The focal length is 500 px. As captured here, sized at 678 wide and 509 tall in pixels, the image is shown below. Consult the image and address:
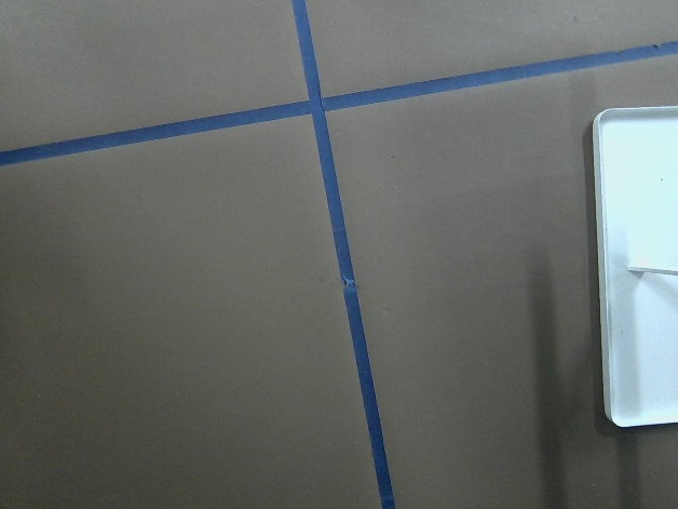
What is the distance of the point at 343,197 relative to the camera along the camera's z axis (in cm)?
37.6

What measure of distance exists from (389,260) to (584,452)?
8.41 inches

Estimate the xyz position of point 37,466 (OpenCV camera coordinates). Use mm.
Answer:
(-223, 156, 369)

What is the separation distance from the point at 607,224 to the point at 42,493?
47.0 cm

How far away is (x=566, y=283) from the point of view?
1.263 feet

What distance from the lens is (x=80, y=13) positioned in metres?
0.365

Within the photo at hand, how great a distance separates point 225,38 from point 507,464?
1.264 feet

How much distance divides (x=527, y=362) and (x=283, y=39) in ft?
1.001

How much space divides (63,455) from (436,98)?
0.384 m

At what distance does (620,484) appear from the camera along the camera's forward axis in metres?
0.389

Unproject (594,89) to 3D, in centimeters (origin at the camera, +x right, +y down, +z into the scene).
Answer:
(19.6, -12.7, 38.3)

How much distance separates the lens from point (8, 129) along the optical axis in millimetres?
364

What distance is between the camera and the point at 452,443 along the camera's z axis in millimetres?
383

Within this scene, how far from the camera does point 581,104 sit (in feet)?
1.257

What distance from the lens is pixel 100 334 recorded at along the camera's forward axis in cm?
37.0

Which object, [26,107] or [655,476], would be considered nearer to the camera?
[26,107]

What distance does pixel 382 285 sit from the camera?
379mm

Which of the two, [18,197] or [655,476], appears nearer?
[18,197]

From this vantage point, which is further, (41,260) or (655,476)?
(655,476)

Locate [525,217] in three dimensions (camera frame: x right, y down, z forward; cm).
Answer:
(14.2, -2.8, 38.3)

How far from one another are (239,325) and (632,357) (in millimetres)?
302
